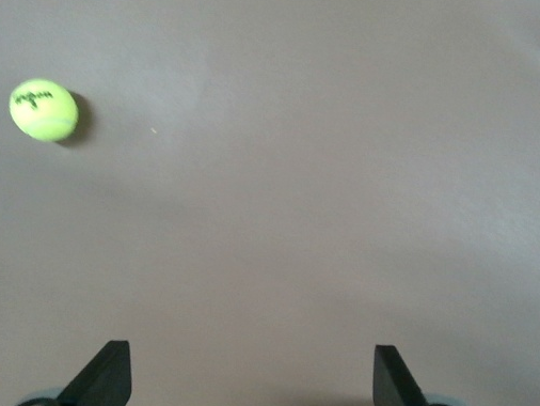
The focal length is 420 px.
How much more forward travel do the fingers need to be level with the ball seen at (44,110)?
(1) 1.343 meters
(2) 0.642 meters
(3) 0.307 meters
(3) 0.307 meters
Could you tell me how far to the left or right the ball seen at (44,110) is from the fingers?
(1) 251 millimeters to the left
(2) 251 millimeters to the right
(1) 251 millimeters to the left
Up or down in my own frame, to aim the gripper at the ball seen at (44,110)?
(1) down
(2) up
(2) up
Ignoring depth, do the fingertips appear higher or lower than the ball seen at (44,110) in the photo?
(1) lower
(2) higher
(1) lower
